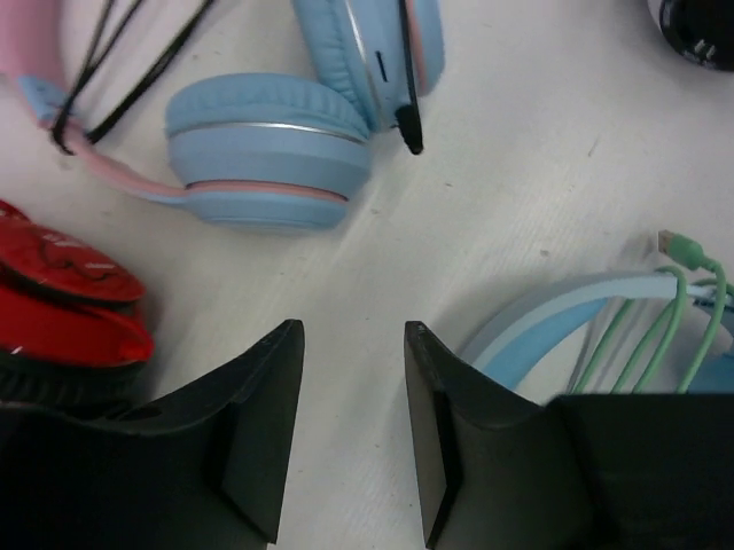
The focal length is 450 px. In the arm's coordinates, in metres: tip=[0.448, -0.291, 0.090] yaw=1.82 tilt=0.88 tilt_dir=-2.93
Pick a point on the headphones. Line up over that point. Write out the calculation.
Headphones: pixel (75, 340)
Spot straight below the gripper: (352, 310)
Gap right in the image ≈ -0.100 m
Gap up in the image ≈ -0.005 m
Image right, in the arm's axes = (cos(yaw), sin(yaw)) = (cos(1.82), sin(1.82)) = (-0.247, 0.969)
Image up, in the arm's axes = (-sin(yaw), cos(yaw)) = (-0.969, -0.247)
Move = gap right · image right + gap up · image up = -0.100 · (-0.247, 0.969) + (-0.005) · (-0.969, -0.247) = (0.030, -0.096) m
Target = tip + move = (0.448, -0.291) + (0.030, -0.096) = (0.478, -0.387) m
Distance to move = √(0.030² + (-0.096)²) = 0.101 m
Already lined up (within 0.02 m)? 0.101 ≥ 0.02, so no
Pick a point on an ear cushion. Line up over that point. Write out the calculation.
Ear cushion: pixel (227, 97)
Spot straight below the gripper: (352, 310)
Gap right in the image ≈ -0.043 m
Gap up in the image ≈ 0.079 m
Image right, in the arm's axes = (cos(yaw), sin(yaw)) = (cos(1.82), sin(1.82)) = (-0.247, 0.969)
Image up, in the arm's axes = (-sin(yaw), cos(yaw)) = (-0.969, -0.247)
Move = gap right · image right + gap up · image up = -0.043 · (-0.247, 0.969) + 0.079 · (-0.969, -0.247) = (-0.066, -0.061) m
Target = tip + move = (0.448, -0.291) + (-0.066, -0.061) = (0.382, -0.352) m
Distance to move = √((-0.066)² + (-0.061)²) = 0.090 m
Already lined up (within 0.02 m)? 0.090 ≥ 0.02, so no
